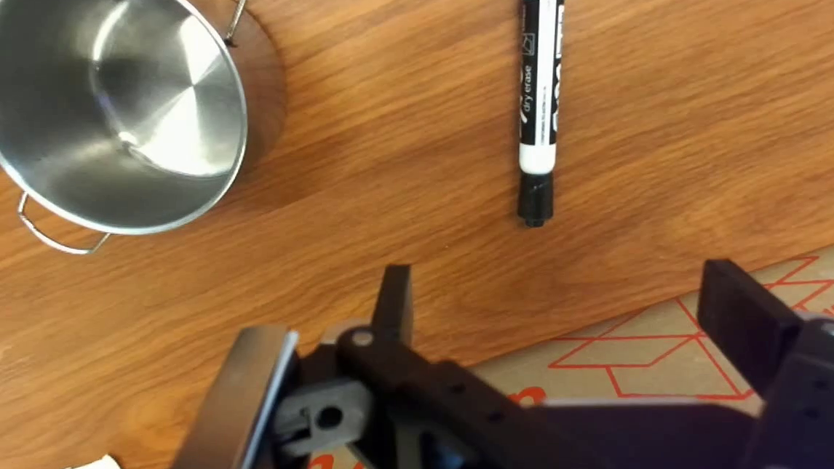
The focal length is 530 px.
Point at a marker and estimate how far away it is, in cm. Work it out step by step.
Pixel: (538, 198)
Endpoints: (521, 91), (559, 92)
Size in pixels = √((559 − 521)² + (92 − 91)²) = 38 px
True size ≈ 1.8 cm
Distance from the camera = focal length × true size ÷ size in pixels = 530 × 1.8 ÷ 38 = 25.1 cm
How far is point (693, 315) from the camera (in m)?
0.285
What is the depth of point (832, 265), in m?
0.281
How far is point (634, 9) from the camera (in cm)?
25.1
